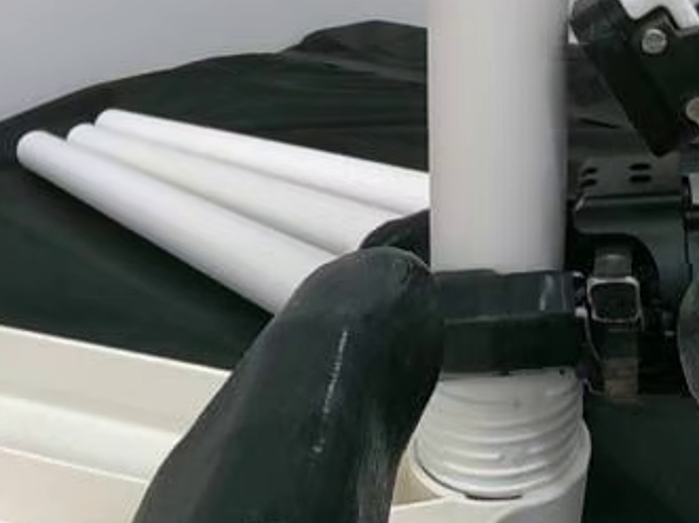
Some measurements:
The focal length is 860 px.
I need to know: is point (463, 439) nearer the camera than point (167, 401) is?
yes
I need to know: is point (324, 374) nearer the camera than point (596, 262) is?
yes
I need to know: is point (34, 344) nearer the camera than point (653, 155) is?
no
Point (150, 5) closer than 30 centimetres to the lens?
no
